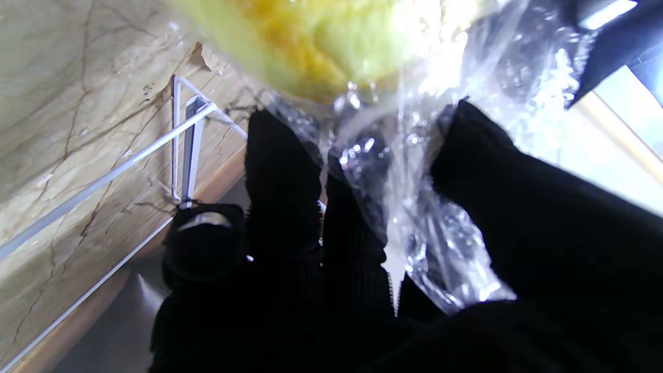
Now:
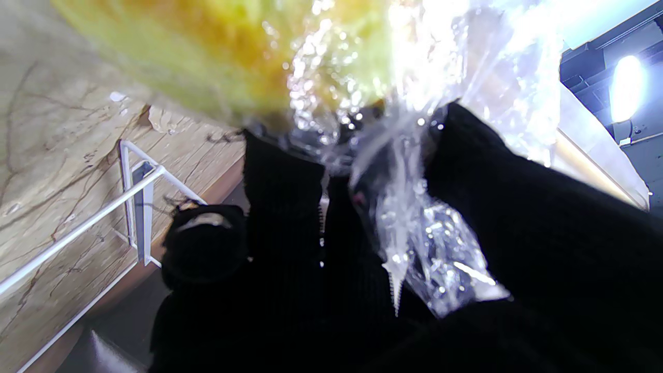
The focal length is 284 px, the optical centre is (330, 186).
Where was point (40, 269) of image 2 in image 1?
[99, 203]
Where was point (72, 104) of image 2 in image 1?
[138, 25]
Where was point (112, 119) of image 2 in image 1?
[170, 51]
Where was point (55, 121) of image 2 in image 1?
[123, 41]
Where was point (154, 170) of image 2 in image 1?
[206, 106]
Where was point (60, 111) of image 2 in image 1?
[128, 31]
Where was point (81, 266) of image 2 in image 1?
[132, 208]
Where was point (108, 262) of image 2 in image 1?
[154, 209]
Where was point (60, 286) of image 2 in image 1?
[114, 225]
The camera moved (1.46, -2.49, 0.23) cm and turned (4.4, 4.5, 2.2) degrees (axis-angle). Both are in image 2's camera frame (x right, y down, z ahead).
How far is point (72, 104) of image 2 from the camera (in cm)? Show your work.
Match in image 1: (138, 25)
Lens distortion: small
Without the rotation = (138, 25) rotated by (-4.4, -4.5, -2.2) degrees = (106, 52)
Shift in y = 52 - 104 = -52 px
Pixels from centre = 52 - 186 = -134 px
Depth = (focal length · move down - pixels from centre · move ahead) / shift = (284 · (-2.49) - (-134) · 0.23) / (-52) = (-707.16 - (-30.82)) / (-52) = -676.34 / (-52) = 13.0 cm
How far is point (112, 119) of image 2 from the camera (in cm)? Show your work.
Match in image 1: (170, 51)
Lens distortion: small
Without the rotation = (170, 51) rotated by (-4.4, -4.5, -2.2) degrees = (140, 78)
Shift in y = 78 - 119 = -41 px
Pixels from centre = 78 - 186 = -108 px
Depth = (focal length · move down - pixels from centre · move ahead) / shift = (284 · (-2.49) - (-108) · 0.23) / (-41) = (-707.16 - (-24.84)) / (-41) = -682.32 / (-41) = 16.6 cm
